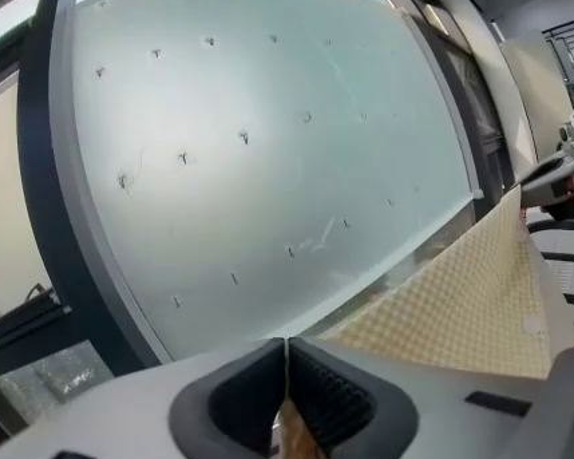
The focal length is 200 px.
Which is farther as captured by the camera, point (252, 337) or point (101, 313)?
point (252, 337)

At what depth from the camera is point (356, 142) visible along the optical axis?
0.60 meters

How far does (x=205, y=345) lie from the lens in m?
0.44

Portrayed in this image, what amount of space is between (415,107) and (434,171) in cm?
29.4

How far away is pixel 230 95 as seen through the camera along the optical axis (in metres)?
0.46

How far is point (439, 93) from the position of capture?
2.753 ft

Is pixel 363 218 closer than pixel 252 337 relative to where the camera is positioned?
No

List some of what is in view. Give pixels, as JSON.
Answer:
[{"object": "fabric", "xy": [471, 309]}]

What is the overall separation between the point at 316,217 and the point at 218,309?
1.150ft

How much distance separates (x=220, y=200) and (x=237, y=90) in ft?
0.97

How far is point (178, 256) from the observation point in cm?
42.4

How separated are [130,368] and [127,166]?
0.43 meters

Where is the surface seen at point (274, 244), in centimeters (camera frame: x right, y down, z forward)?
(-3.0, 3.7, 50.9)

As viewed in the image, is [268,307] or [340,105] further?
[340,105]

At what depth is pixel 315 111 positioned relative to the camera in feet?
1.80

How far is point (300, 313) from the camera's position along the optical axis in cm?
53.9

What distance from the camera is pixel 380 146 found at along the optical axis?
0.64 meters

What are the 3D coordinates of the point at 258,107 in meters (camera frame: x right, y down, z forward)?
(-0.072, -0.320, 0.488)
